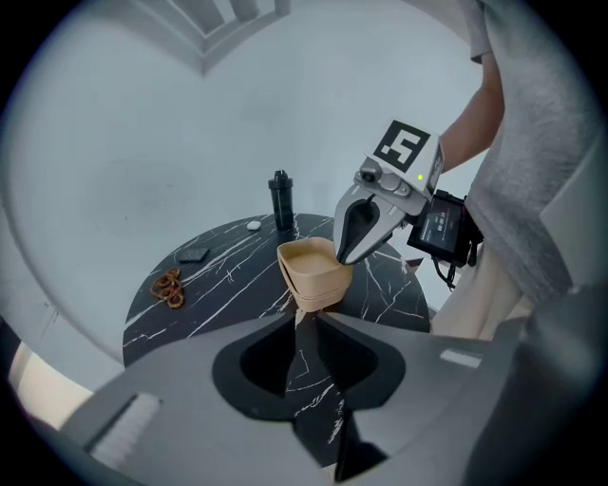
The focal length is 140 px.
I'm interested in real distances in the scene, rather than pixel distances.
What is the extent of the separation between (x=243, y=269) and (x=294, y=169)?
0.670 m

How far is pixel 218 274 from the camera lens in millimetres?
340

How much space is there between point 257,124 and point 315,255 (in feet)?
2.572

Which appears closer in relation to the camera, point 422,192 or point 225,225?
point 422,192

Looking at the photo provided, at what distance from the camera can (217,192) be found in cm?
74.5

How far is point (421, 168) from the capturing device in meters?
0.111

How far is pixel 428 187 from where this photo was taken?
0.125m

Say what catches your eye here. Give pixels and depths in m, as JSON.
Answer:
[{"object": "black bottle", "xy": [280, 201], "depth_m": 0.495}]

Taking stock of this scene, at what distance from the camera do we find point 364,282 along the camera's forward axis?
303mm

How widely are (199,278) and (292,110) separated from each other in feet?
2.881

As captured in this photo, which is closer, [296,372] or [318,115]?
[296,372]

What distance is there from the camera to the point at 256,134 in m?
0.660

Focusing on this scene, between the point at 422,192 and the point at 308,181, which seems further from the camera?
the point at 308,181

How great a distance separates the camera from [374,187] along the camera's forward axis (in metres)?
0.173

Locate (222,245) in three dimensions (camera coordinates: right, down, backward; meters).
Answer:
(-0.285, 0.011, -0.466)

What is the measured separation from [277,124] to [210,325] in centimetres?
90.4

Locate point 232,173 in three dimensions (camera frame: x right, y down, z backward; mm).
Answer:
(-427, -415, -758)

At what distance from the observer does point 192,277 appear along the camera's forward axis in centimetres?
32.8
